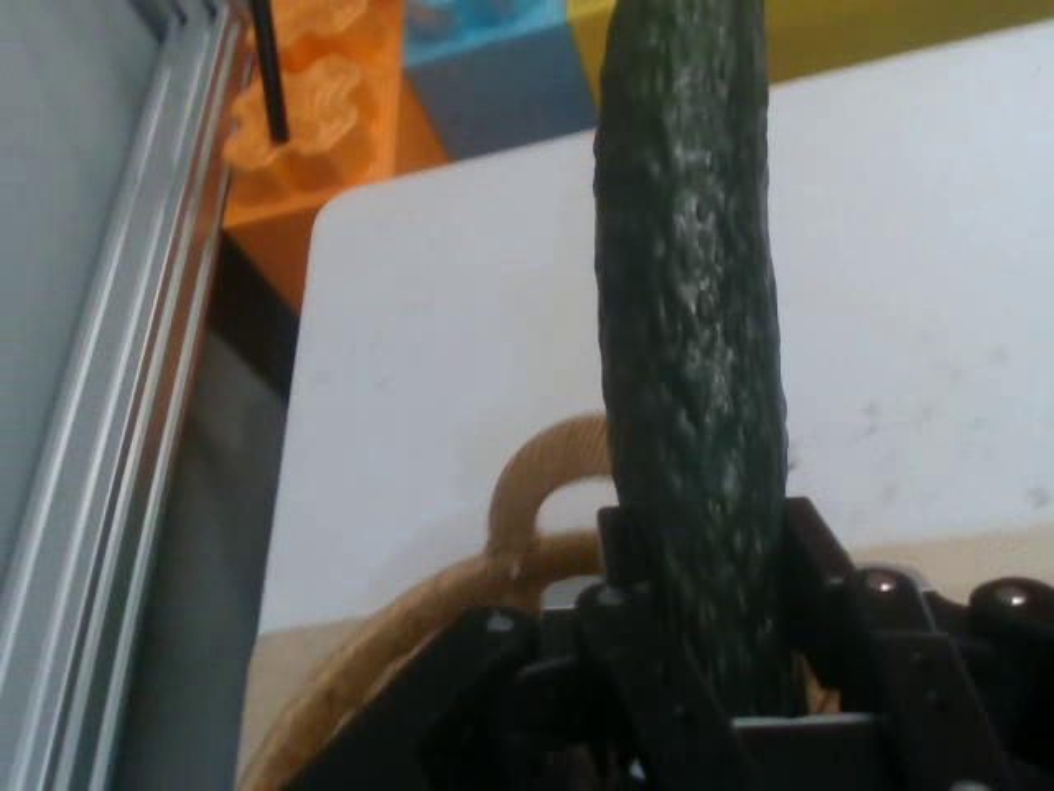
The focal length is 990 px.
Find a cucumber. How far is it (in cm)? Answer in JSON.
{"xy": [689, 328], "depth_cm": 15.1}
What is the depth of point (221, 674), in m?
0.74
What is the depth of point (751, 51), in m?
0.17
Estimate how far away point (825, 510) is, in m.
0.42
